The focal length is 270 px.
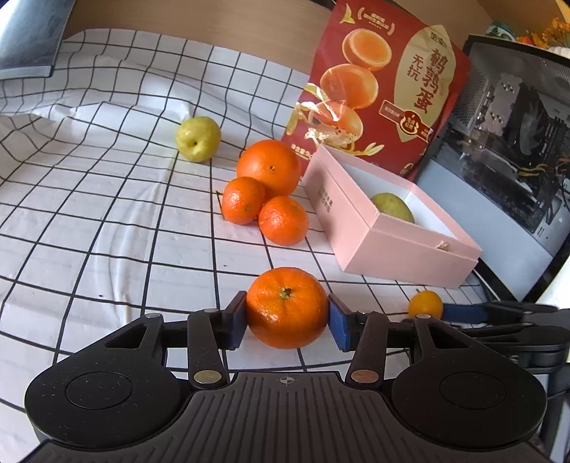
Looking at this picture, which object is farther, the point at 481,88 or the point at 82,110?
the point at 481,88

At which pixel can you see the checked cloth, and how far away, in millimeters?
[107, 214], 186 millimeters

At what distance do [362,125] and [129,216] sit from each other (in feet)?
1.120

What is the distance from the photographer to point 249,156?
25.3 cm

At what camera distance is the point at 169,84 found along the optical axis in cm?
31.8

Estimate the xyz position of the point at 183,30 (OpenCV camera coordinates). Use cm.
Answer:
(-16.6, -33.3, 31.3)

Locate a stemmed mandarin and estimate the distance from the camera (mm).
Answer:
(287,306), 124 mm

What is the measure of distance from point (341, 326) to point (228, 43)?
0.444 meters

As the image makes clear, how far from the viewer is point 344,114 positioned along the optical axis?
367 mm

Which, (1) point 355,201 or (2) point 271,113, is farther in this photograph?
(2) point 271,113

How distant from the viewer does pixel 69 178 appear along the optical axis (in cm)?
19.8

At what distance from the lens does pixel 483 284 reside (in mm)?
314

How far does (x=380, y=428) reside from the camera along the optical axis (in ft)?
0.137

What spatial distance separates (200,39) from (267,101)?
16.5cm

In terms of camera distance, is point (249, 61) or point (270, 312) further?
point (249, 61)

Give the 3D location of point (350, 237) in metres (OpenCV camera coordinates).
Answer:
(0.060, 0.002, 0.243)

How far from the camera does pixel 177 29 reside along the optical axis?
1.012 feet

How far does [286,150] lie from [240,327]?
0.200 meters

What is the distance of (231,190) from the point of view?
0.731 feet
